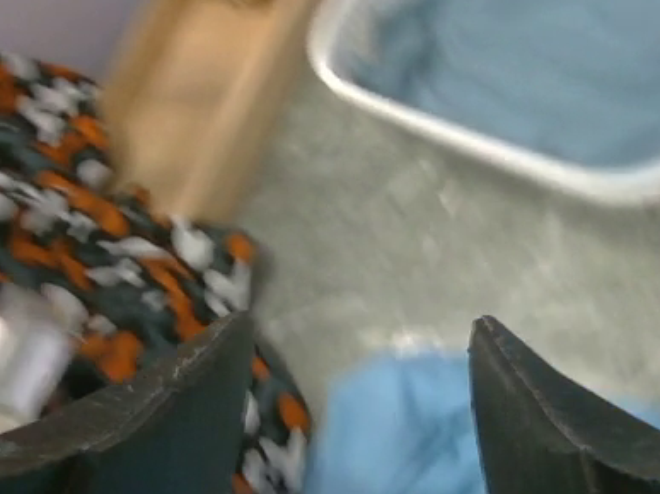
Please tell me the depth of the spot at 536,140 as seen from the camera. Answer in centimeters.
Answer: 47.7 centimeters.
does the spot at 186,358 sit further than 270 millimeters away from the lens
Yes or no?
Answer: No.
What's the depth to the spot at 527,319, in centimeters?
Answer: 47.2 centimeters.
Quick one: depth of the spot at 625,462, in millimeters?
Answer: 67 millimeters.
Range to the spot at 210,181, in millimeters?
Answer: 641 millimeters.
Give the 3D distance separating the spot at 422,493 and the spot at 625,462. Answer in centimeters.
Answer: 34.3 centimeters.
